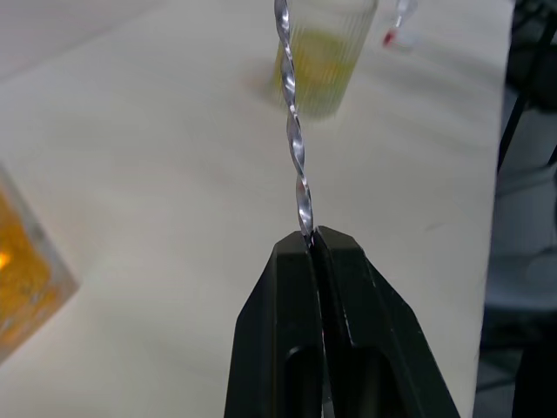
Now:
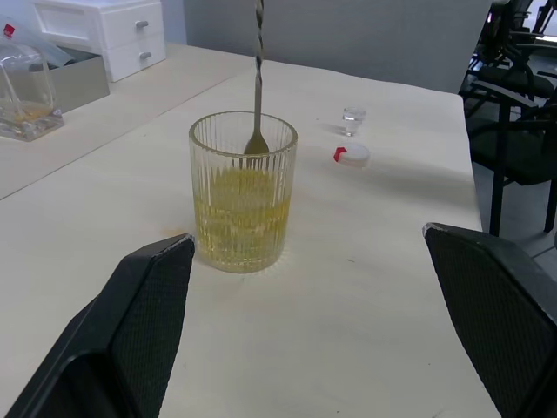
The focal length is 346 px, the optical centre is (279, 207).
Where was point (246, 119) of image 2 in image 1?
out of view
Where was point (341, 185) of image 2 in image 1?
[388, 67]
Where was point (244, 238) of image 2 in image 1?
[317, 89]
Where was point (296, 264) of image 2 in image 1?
[348, 122]
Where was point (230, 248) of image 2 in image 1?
[302, 97]
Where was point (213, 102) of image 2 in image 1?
out of view
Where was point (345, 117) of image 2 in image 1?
[398, 6]
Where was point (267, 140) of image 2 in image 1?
[345, 7]
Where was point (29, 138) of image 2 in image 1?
out of view
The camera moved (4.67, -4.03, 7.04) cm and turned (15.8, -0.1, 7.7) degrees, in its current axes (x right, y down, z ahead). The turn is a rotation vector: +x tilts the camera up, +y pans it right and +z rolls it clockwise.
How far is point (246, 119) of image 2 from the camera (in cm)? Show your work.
Match in image 1: out of view, so can't triangulate
Depth ≈ 24.4 cm
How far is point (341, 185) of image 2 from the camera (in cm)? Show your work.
Match in image 1: (388, 67)
Lens distortion: small
With the camera's turn undone = (388, 67) rotated by (-15.8, 0.1, -7.7) degrees = (369, 157)
Shift in x = 369 - 341 = 28 px
Pixels from centre = 369 - 279 = 90 px
Depth = (focal length · move right - pixels from centre · move ahead) / shift = (346 · 4.67 - 90 · 7.04) / 28 = (1615.82 - 633.6) / 28 = 982.22 / 28 = 35.1 cm
